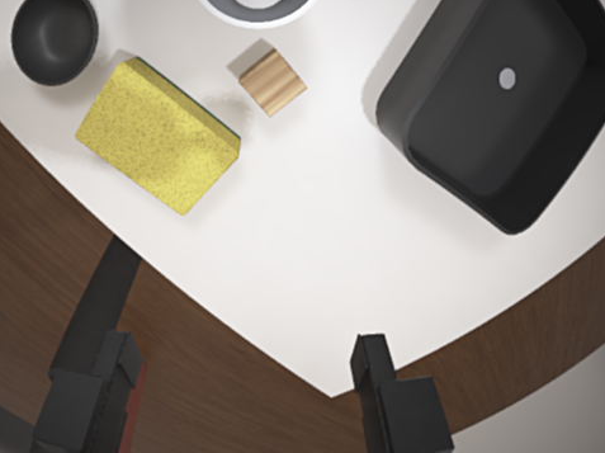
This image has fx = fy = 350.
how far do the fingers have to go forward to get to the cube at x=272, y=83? 153 millimeters
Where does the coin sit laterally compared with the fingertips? right by 227 millimeters
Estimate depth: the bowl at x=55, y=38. 219 millimeters
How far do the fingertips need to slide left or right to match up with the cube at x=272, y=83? right by 13 millimeters
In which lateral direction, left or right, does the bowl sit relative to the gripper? left
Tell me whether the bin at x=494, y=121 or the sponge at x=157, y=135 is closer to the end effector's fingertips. the sponge
